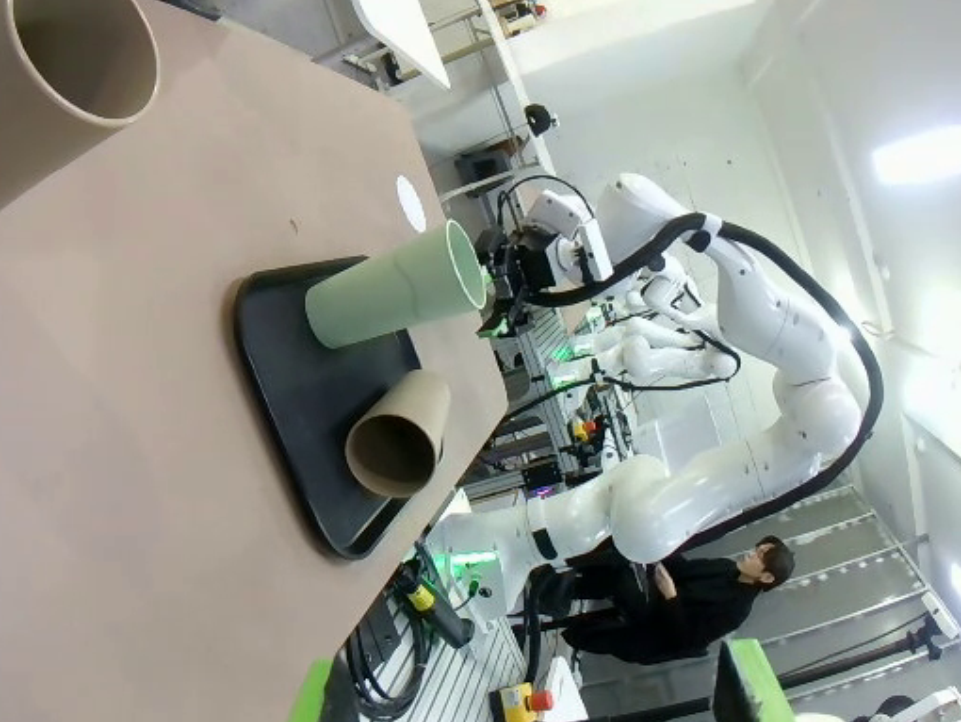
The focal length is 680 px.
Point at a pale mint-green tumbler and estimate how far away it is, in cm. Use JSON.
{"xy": [428, 279], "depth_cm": 58.3}
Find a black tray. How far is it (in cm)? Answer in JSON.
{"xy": [315, 391], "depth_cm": 61.1}
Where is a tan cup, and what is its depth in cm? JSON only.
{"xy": [394, 443], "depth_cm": 69.4}
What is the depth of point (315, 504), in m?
0.535
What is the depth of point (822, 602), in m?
4.053
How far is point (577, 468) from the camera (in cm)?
268.5
